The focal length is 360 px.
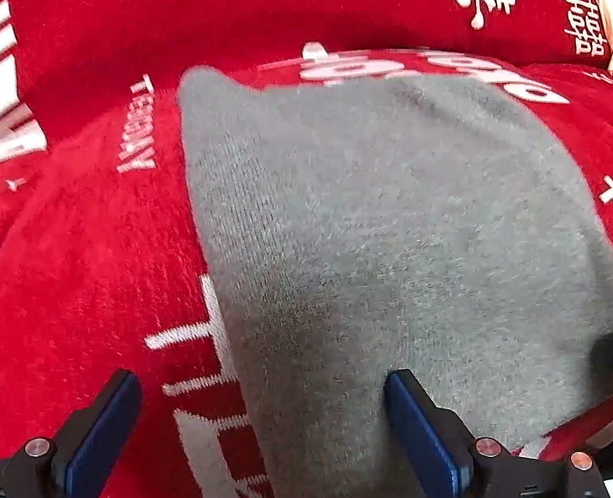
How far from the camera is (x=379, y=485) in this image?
9.3 cm

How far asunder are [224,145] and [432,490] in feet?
0.53

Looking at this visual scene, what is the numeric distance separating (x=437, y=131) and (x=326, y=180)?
0.258ft

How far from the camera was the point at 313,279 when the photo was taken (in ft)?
0.39

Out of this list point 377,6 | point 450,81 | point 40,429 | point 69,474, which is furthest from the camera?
point 377,6

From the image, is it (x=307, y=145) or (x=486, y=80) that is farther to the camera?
(x=486, y=80)

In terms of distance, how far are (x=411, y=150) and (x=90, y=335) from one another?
0.617ft

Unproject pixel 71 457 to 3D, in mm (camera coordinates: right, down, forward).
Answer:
(-53, 47, 58)

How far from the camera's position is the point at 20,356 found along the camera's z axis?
0.516 ft

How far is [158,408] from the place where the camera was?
0.14 metres

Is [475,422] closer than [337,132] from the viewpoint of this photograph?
Yes

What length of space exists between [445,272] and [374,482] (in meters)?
0.07

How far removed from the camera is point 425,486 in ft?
0.24

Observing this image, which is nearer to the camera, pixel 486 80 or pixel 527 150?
pixel 527 150

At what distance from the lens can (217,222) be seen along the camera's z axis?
0.14 meters

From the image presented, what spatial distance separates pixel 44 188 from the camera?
0.29 metres

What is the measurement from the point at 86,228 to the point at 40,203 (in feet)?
0.38

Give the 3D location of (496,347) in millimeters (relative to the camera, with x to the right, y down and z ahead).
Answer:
(72, 34, 116)

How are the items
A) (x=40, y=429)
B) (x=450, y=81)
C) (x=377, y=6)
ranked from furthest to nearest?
(x=377, y=6), (x=450, y=81), (x=40, y=429)

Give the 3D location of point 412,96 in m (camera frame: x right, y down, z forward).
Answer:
(0.071, -0.100, 0.214)

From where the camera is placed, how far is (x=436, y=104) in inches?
7.99

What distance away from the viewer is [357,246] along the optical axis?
123mm

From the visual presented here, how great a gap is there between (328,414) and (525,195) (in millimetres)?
124
